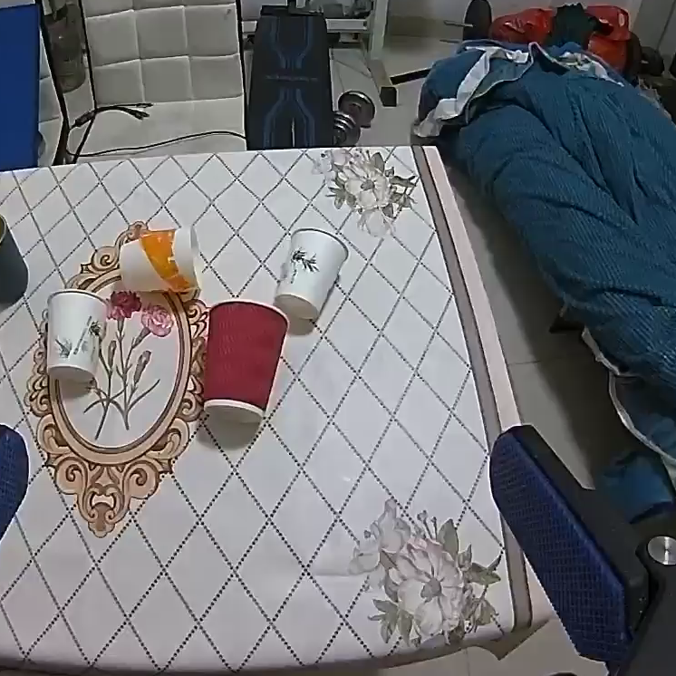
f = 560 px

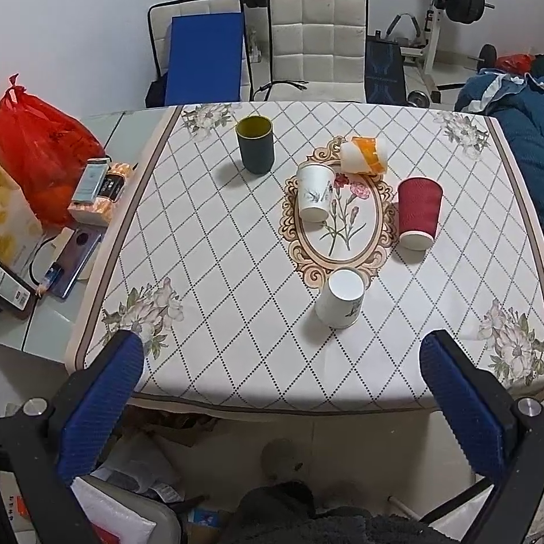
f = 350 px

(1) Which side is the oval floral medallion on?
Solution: Right
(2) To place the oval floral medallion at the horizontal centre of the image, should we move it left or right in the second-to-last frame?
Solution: Right
